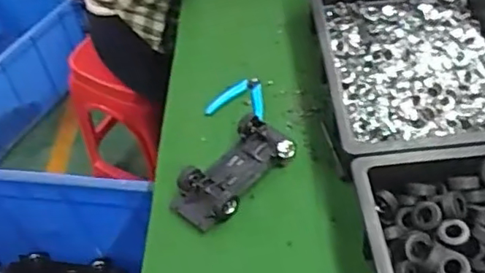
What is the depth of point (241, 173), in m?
0.784
